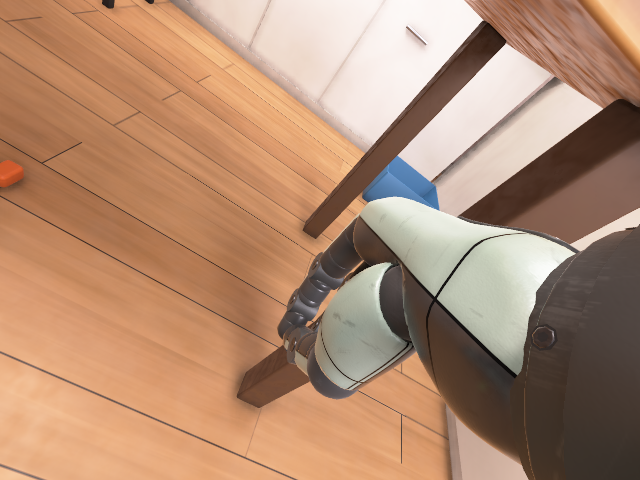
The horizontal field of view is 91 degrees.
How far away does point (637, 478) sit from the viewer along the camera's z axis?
0.033 metres

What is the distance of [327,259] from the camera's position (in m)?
0.160

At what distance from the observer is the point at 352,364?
0.322 ft

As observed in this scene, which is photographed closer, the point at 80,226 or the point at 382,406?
the point at 80,226

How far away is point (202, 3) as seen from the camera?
4.973 feet

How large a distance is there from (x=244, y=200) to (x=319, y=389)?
3.154ft

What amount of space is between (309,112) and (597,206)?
5.304 ft

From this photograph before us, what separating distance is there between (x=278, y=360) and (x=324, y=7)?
5.053ft

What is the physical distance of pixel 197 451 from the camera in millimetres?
577

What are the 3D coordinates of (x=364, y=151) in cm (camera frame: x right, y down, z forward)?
(25.6, -50.9, 180.9)

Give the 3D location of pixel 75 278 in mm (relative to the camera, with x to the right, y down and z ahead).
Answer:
(-486, 77, 625)

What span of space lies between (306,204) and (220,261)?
0.466 m

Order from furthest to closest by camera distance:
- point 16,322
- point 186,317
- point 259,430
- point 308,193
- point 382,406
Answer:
1. point 308,193
2. point 382,406
3. point 186,317
4. point 259,430
5. point 16,322

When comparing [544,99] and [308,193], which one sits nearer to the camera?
[308,193]

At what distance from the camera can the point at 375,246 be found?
0.110 m

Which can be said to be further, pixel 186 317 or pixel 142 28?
pixel 142 28

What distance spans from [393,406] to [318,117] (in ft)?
4.714

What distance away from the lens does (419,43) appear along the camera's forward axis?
144.3cm

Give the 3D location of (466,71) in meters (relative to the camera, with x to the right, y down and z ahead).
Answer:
(0.328, -0.377, 0.705)

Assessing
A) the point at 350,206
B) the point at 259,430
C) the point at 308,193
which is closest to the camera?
the point at 259,430

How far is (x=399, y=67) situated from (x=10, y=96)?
57.03 inches

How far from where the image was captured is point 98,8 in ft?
3.843

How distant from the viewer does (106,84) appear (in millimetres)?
974
